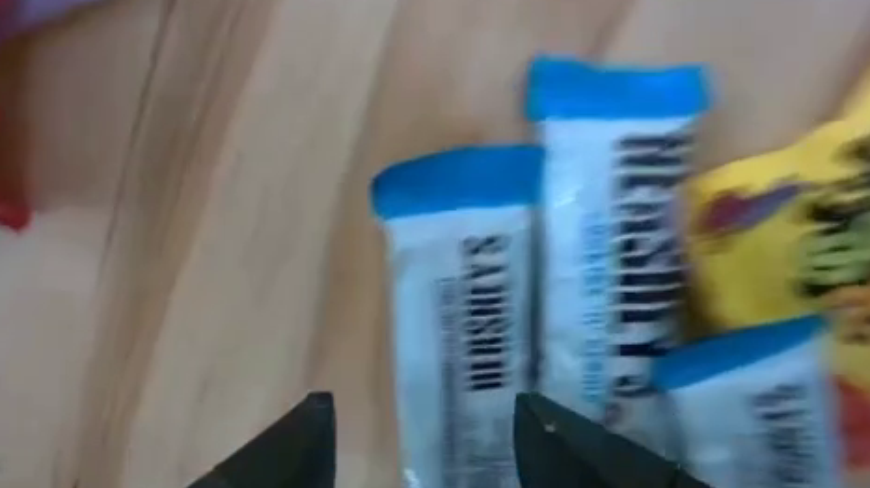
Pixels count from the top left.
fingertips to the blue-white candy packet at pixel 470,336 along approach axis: 1.5 centimeters
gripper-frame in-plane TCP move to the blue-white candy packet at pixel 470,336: right 0.9 centimeters, then up 1.0 centimeters
